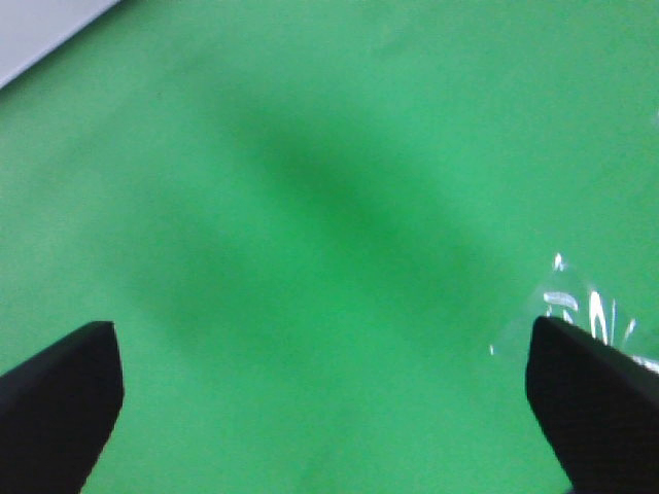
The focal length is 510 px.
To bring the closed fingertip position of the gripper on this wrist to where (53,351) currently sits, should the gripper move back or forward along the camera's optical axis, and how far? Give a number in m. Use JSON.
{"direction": "back", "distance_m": 0.021}

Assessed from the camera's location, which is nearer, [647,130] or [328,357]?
[328,357]

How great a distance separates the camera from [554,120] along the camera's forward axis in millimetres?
295

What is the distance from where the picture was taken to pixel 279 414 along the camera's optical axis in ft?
0.831

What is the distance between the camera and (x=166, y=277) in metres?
0.263

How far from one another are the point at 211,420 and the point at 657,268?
243mm

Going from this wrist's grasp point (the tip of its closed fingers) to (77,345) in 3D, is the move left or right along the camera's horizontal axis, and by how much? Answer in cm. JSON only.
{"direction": "left", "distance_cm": 5.0}

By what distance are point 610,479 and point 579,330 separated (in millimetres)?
29

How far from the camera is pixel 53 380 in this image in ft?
0.302

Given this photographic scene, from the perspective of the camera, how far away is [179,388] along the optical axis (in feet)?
0.817

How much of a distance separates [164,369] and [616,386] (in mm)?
211

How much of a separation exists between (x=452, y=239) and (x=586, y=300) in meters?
0.075

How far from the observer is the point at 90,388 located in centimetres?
10.5

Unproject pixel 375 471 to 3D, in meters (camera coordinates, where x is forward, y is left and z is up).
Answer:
(0.250, -0.023, -0.121)

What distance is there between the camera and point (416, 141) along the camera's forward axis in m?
0.289

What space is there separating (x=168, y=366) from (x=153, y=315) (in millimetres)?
27

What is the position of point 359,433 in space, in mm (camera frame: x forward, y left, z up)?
(252, -16, -103)

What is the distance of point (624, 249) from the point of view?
27.4 cm

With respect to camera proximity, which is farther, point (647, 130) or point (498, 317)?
point (647, 130)

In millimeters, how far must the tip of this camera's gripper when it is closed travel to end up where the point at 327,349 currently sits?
141

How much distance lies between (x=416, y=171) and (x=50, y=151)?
0.198 m

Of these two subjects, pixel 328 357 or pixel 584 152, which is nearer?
pixel 328 357

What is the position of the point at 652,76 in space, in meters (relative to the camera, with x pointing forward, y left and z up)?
(0.305, -0.193, 0.088)

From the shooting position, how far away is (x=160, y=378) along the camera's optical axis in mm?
250

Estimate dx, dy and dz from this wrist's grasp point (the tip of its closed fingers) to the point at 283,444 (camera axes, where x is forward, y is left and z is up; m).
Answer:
(0.130, 0.021, -0.076)
